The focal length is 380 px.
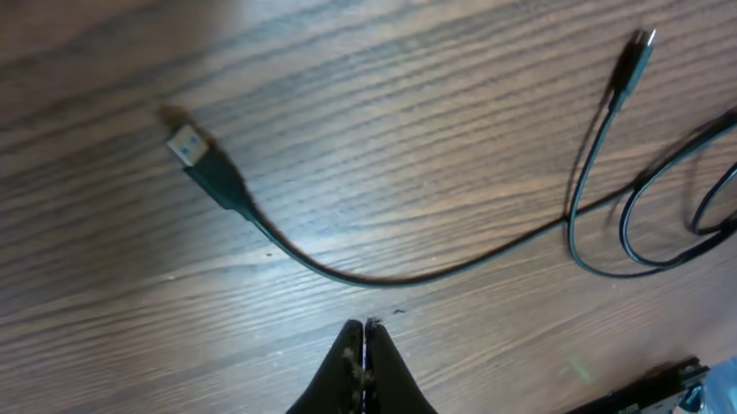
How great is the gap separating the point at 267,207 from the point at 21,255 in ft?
0.327

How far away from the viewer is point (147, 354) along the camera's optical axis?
0.200 metres

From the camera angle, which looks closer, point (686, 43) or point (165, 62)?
point (165, 62)

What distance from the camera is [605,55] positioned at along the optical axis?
19.2cm

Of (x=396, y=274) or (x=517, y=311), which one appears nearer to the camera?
(x=396, y=274)

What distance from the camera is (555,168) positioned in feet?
0.734

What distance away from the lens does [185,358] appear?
0.688 feet

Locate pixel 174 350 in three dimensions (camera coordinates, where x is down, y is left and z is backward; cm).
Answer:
(7.8, 10.7, -20.4)

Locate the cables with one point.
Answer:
[380,280]

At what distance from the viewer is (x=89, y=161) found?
5.55 inches

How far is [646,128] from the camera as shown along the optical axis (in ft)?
0.757

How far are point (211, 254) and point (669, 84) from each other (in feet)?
0.893

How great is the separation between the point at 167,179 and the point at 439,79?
0.125 metres

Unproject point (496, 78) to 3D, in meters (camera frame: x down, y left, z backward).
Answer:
(-0.062, -0.061, -0.179)

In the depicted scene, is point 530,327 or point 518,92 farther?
point 530,327

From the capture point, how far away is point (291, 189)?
175 millimetres

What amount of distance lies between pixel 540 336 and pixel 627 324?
11.9 centimetres

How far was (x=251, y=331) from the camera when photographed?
0.705 ft

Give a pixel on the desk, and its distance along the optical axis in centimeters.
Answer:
(462, 137), 19.1 centimeters
